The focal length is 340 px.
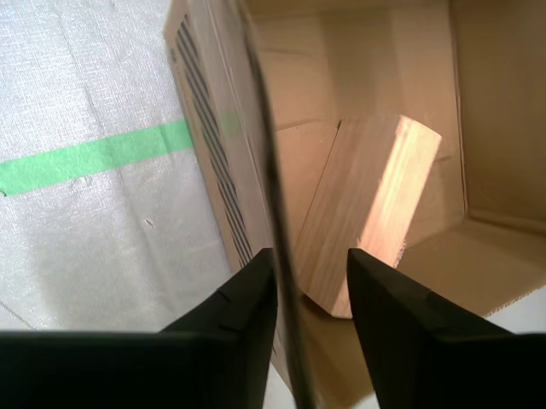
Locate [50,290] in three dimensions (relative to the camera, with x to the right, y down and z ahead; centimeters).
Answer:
(-13.3, 4.9, 19.4)

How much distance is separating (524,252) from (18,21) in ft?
1.171

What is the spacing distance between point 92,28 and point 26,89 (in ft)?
0.170

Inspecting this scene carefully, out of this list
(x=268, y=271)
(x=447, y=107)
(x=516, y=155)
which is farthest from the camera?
(x=447, y=107)

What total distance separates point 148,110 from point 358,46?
0.166 m

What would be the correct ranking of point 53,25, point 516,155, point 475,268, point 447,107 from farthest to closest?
point 447,107
point 516,155
point 475,268
point 53,25

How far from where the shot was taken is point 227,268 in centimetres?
23.4

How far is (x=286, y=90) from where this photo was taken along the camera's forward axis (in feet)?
0.782

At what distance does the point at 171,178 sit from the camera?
218 mm

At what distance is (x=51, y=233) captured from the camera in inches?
7.61

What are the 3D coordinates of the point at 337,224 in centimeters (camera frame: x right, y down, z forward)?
(3.7, 1.1, 21.2)

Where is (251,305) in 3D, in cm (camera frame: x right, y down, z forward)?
(-0.6, 1.9, 6.6)

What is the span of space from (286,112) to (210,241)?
10.5 cm

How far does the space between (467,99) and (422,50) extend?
5.7 centimetres

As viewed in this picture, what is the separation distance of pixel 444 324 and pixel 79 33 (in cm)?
23.5

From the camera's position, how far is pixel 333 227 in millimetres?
214

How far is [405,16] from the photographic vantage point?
0.259 meters

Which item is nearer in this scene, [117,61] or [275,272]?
[275,272]

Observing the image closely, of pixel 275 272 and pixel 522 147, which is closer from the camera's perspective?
pixel 275 272

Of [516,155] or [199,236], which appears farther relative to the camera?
[516,155]

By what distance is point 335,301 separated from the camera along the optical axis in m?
0.191

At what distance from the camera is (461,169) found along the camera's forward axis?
311 millimetres

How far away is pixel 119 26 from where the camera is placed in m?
0.203
